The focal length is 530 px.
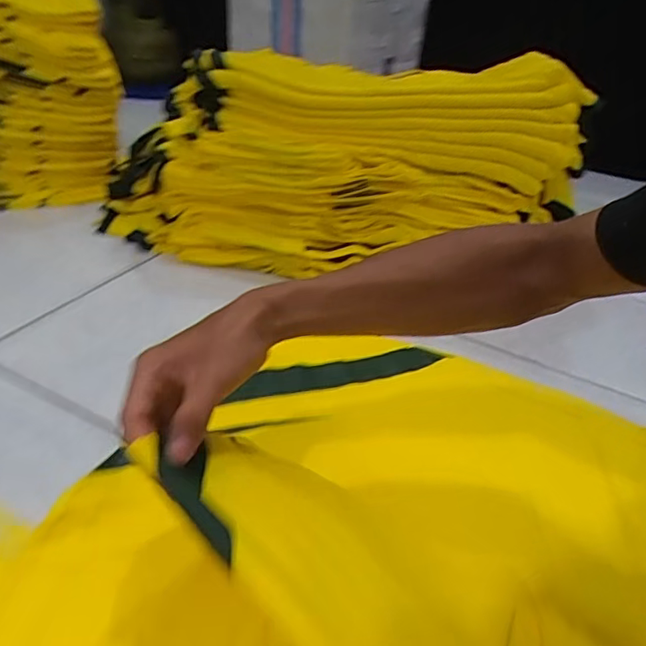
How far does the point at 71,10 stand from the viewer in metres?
0.826

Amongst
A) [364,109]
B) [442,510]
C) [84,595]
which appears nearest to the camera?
[84,595]

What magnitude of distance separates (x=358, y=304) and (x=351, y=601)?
0.204 metres

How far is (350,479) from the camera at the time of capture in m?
0.545

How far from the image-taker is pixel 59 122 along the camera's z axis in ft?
3.091

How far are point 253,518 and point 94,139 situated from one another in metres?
0.890

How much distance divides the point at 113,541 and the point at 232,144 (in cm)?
55.5

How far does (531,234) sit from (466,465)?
0.293 metres

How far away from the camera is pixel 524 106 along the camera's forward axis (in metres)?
0.714

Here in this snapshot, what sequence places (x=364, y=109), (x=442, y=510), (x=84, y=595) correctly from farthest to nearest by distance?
(x=364, y=109), (x=442, y=510), (x=84, y=595)

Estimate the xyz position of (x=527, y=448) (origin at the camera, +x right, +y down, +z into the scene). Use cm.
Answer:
(23.5, 14.4, 60.8)

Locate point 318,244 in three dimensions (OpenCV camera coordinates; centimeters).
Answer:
(-0.7, -12.2, 82.1)

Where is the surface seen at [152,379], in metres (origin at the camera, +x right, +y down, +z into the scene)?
(-0.116, 0.038, 0.363)

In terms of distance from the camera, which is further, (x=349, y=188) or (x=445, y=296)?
(x=349, y=188)

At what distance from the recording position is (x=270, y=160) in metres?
0.763

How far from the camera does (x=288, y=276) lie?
850 millimetres

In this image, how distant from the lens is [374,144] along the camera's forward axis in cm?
75.8

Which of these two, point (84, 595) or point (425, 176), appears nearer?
point (84, 595)

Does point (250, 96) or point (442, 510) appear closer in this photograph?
point (442, 510)

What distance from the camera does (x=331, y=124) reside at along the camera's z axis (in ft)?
2.462

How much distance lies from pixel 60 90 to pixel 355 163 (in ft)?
1.773

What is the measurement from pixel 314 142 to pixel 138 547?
0.563 m

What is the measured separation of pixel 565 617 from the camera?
43.1 cm
